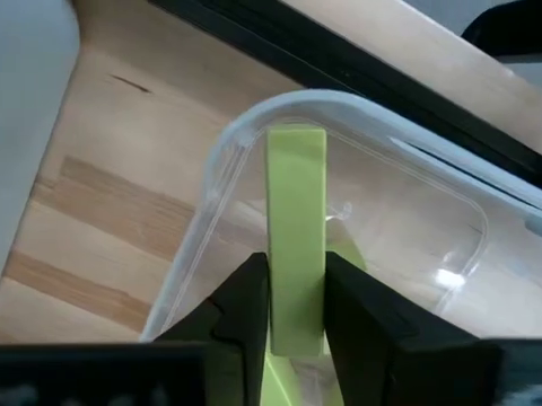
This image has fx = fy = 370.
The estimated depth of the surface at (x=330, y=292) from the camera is 9.0 cm.
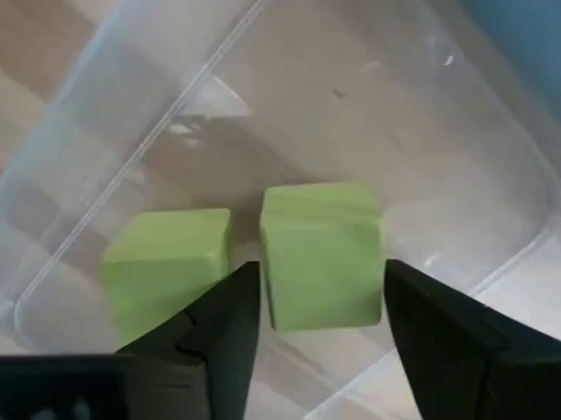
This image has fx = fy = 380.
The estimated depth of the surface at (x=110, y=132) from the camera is 11.5 cm.
